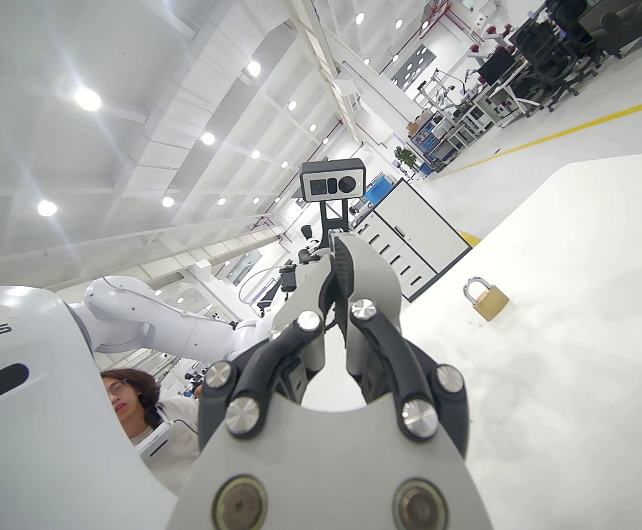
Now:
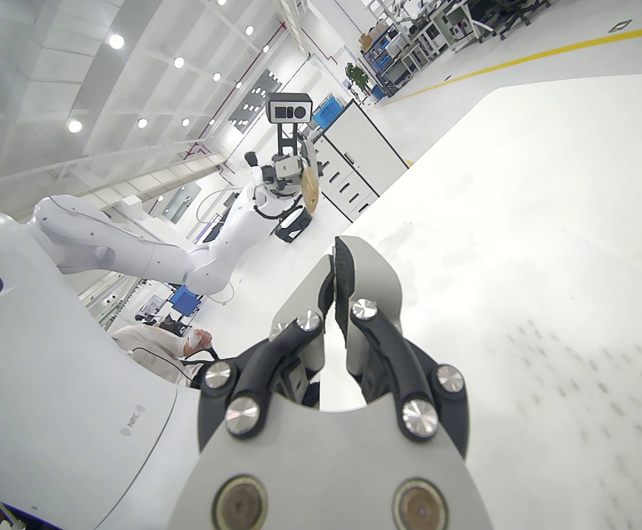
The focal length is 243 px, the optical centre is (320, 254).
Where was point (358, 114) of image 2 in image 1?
[407, 189]
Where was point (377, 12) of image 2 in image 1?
[422, 103]
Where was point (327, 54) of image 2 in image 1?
[378, 141]
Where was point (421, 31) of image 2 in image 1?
[465, 114]
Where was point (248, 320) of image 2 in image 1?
hidden
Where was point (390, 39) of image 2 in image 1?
[435, 123]
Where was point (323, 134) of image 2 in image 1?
[373, 210]
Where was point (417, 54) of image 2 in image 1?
[462, 134]
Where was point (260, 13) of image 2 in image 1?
[321, 114]
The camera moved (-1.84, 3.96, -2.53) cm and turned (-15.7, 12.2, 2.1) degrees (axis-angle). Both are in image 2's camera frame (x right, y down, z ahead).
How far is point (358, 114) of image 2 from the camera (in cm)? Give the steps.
Match in image 1: (407, 189)
Lens distortion: small
With the camera's turn undone = (407, 189) rotated by (15.7, -12.2, -2.1) degrees = (355, 113)
Disparity in x = 355 - 358 = -3 px, too small to triangulate
Depth ≈ 199.6 cm
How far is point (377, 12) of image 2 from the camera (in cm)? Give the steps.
Match in image 1: (422, 103)
Lens distortion: too large to triangulate
Depth ≈ 461.5 cm
